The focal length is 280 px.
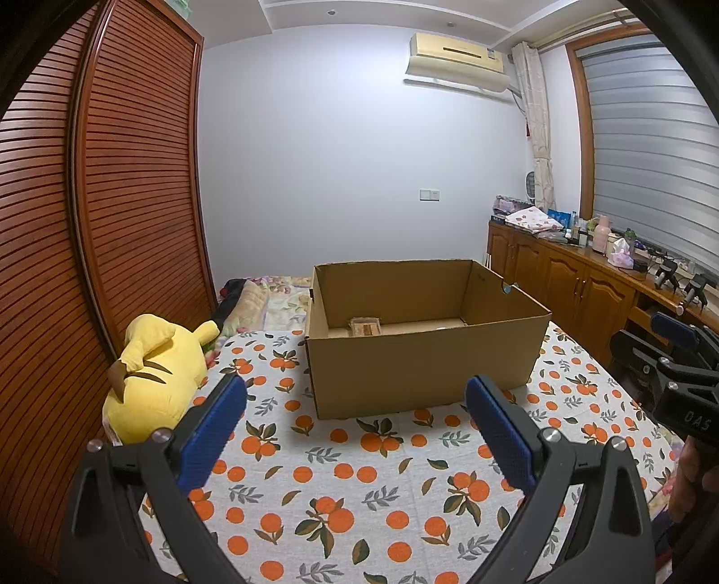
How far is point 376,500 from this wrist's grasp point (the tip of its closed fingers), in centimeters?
18.1

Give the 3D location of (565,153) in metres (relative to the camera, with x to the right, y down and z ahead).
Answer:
(1.624, -1.124, 1.466)

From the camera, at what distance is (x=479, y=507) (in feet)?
0.623

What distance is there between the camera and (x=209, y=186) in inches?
74.64

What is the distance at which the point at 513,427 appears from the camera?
0.070 metres

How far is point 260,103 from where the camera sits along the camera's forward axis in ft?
5.493

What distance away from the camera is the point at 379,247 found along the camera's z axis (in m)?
2.260

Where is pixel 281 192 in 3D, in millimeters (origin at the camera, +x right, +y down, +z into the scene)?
(-593, -823, 1999)

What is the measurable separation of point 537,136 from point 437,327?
84.08 inches

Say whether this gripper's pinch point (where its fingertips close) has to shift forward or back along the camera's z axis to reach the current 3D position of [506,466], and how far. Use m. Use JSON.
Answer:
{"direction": "back", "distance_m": 0.063}

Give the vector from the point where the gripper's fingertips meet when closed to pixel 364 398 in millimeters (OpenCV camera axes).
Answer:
(9, 81, 173)

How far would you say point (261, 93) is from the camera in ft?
5.374

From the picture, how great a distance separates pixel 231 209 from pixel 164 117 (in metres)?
1.343

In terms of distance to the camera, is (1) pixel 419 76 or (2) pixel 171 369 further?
(1) pixel 419 76

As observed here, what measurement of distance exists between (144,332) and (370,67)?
2.300 meters

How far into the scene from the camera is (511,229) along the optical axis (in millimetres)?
1891

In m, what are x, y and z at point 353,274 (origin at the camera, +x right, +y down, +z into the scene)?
(-0.006, -0.041, 0.487)

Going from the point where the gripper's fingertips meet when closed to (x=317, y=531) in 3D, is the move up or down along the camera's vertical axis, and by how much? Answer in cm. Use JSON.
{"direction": "down", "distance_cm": 17.6}

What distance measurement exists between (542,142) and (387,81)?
1.330 meters

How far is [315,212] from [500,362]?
2.003 meters

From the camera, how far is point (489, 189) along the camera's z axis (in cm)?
210.6

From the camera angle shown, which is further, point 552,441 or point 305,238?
point 305,238

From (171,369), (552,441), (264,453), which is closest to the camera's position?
(552,441)

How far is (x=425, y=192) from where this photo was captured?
2096 millimetres

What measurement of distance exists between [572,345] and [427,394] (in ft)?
1.147

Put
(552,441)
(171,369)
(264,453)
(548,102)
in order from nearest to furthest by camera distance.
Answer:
(552,441), (264,453), (171,369), (548,102)

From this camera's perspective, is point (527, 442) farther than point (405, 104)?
No
